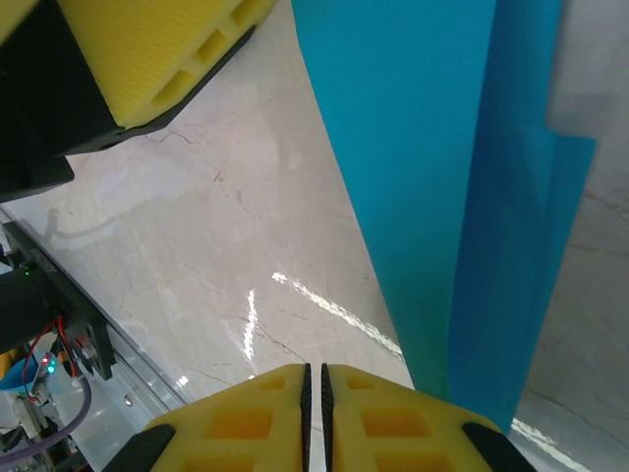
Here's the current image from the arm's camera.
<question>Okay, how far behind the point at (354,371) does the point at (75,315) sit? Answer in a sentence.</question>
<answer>The extra depth of the point at (75,315) over the point at (354,371) is 218 millimeters.</answer>
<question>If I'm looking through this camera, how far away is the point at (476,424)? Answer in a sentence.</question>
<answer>The camera depth at the point at (476,424) is 62 millimeters.</answer>
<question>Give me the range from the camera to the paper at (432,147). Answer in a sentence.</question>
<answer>From the viewpoint of this photo, the paper at (432,147) is 71 millimeters away.</answer>
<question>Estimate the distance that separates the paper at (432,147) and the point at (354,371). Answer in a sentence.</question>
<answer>The segment joining the paper at (432,147) and the point at (354,371) has a length of 49 millimeters.</answer>
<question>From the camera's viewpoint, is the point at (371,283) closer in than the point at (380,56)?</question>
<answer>No</answer>
